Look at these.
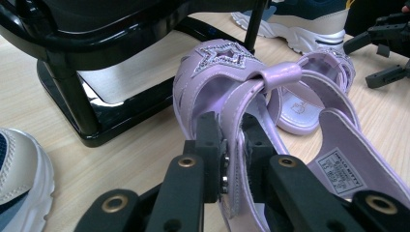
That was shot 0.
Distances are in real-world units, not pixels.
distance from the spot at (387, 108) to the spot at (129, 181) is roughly 33.8 cm
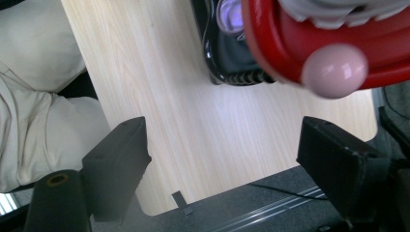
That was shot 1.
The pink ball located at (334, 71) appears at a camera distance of 11.1 cm.
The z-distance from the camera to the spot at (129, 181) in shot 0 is 18.1 cm.
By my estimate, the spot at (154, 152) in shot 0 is 20.1 cm from the camera.
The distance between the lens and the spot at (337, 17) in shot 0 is 31.8 cm.
